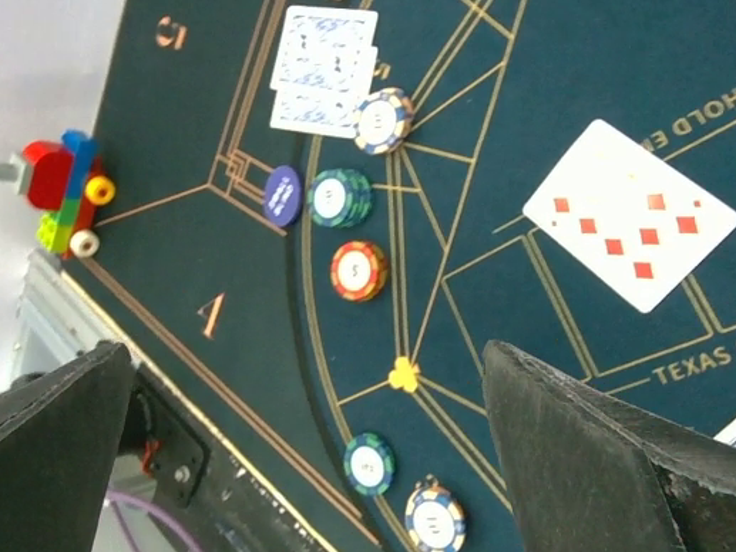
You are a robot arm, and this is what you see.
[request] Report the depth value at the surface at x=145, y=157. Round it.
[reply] 60 cm
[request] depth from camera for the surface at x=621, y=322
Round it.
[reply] 34 cm
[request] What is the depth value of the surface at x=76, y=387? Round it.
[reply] 11 cm
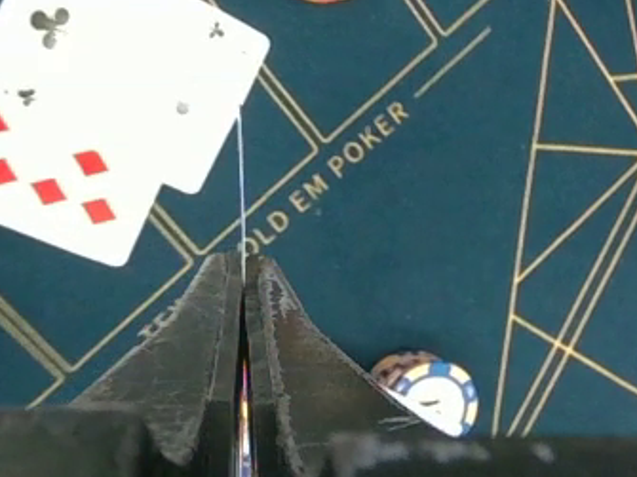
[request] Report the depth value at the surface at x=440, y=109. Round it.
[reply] 33 cm
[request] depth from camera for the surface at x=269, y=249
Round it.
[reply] 31 cm
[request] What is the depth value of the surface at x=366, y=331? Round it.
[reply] 34 cm
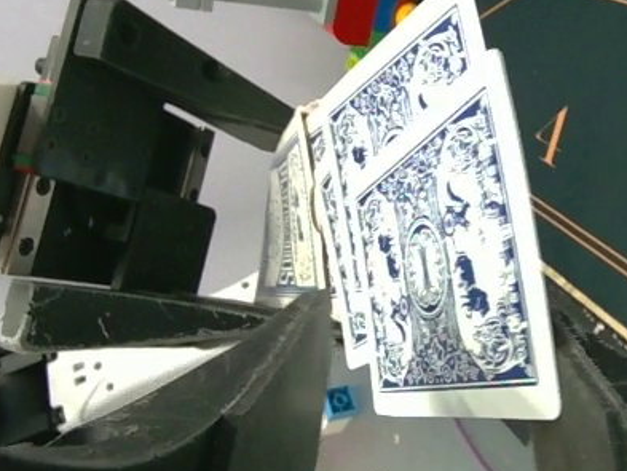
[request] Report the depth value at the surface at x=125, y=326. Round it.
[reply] 24 cm
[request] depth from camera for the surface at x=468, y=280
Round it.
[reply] 14 cm
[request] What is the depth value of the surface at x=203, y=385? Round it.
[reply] 10 cm
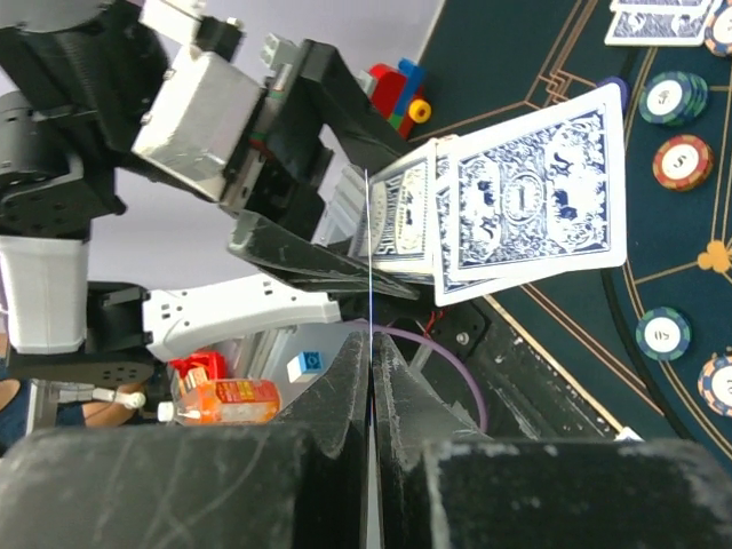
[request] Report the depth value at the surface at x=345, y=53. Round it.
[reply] 70 cm
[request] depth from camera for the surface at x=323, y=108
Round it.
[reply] 27 cm
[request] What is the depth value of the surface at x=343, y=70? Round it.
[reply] 25 cm
